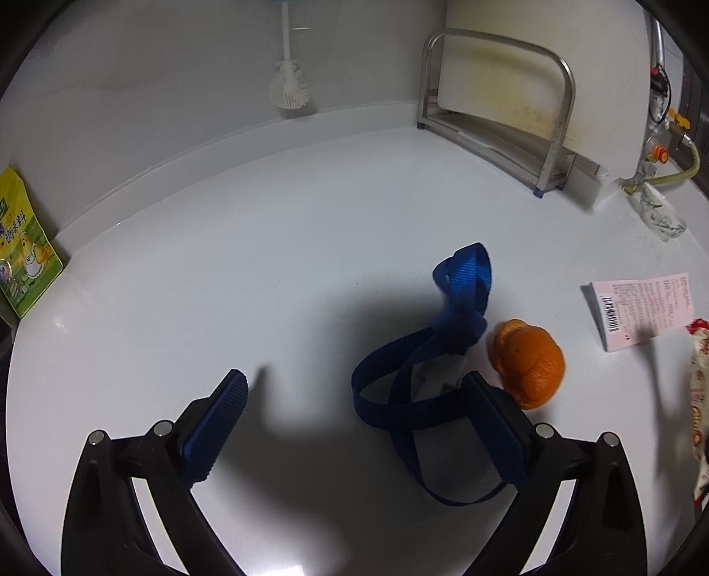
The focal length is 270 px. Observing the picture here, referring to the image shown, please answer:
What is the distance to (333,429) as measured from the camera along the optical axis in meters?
0.11

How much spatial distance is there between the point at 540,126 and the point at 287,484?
1.177 ft

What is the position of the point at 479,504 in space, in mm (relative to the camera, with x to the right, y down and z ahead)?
(56, 93, 86)

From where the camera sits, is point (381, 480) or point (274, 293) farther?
point (274, 293)

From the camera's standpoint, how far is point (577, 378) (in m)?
0.12

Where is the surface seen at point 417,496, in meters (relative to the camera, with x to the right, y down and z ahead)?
(0.027, 0.086, 0.092)

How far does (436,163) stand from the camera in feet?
0.89

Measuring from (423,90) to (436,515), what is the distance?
0.45 meters

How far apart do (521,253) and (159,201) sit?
0.37m

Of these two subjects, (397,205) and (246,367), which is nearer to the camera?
(246,367)

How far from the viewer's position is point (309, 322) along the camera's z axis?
14.8 centimetres

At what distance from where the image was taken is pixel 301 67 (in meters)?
0.23

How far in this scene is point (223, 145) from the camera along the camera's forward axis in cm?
25.0

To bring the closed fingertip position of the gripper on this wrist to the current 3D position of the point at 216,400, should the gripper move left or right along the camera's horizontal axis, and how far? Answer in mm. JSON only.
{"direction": "left", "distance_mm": 49}

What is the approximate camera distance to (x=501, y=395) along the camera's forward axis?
0.09 m

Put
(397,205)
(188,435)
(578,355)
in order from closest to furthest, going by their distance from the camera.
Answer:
(188,435)
(578,355)
(397,205)

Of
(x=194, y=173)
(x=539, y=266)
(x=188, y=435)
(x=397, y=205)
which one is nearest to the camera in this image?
(x=188, y=435)

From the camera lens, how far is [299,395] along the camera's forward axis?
122mm

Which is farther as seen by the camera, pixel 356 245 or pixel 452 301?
pixel 356 245

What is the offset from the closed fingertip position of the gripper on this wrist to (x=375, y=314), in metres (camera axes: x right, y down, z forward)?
(0.011, -0.025, 0.020)

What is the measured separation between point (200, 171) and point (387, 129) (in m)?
0.26

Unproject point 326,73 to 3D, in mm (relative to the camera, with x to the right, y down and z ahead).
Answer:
(-34, -270, 243)

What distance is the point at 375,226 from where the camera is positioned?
0.646 ft

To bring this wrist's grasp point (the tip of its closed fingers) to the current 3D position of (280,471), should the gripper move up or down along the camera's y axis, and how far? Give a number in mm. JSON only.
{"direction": "down", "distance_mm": 42}

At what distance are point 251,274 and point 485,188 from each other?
235 mm

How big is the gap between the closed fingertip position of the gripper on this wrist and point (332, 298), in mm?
45

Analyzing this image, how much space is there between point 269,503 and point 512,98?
396mm
